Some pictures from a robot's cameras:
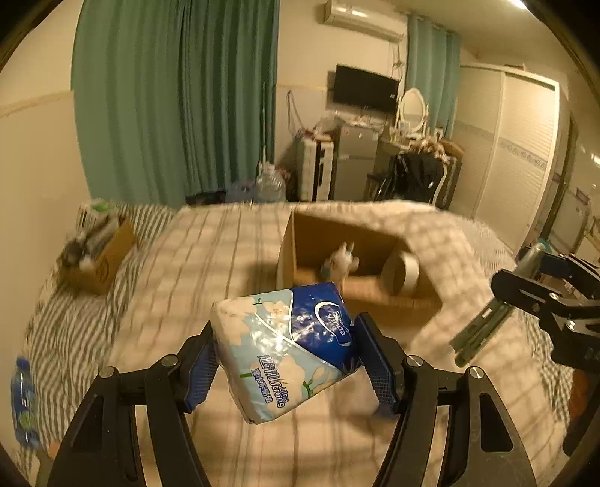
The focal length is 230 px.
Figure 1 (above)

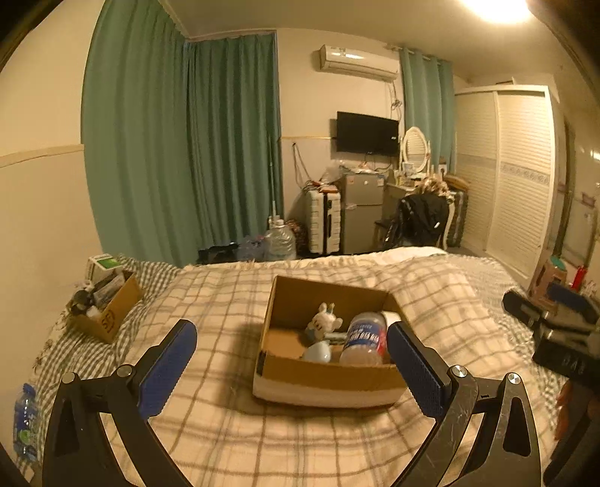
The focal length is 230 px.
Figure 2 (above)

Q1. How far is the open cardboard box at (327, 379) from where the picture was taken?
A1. 23.2 centimeters

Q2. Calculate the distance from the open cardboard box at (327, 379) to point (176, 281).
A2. 51.4 centimeters

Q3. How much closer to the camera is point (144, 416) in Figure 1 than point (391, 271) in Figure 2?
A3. 43.3 centimeters

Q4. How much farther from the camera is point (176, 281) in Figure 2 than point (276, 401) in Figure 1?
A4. 50.9 centimeters

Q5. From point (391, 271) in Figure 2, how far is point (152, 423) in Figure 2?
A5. 61.3 centimeters

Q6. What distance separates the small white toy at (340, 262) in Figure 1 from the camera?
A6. 38.8 centimeters

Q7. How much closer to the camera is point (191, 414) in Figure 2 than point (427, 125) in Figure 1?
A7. 185.1 centimeters

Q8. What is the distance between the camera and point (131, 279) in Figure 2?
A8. 53.2 centimeters

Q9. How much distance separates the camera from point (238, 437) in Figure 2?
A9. 19.5 centimeters

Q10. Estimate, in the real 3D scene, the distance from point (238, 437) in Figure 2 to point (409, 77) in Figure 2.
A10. 314.7 centimeters

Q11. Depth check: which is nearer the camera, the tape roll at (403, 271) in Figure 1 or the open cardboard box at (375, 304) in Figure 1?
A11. the open cardboard box

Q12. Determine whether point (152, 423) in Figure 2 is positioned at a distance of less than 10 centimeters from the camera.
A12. nope

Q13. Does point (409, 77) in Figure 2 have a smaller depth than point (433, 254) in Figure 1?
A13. nope

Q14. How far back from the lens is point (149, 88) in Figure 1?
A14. 100.8 centimeters

